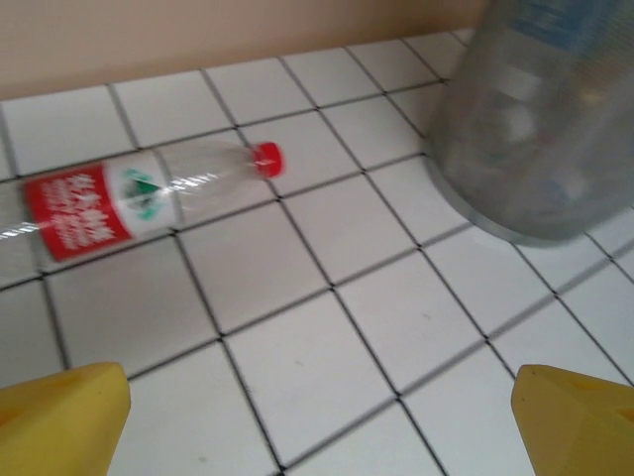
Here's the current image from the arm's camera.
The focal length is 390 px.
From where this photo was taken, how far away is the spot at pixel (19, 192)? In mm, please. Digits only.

261

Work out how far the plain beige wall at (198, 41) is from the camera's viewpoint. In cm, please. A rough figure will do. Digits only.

43

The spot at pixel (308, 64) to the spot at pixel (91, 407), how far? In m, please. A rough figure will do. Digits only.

0.48

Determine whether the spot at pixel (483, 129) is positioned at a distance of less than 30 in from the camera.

yep

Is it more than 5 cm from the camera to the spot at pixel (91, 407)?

yep

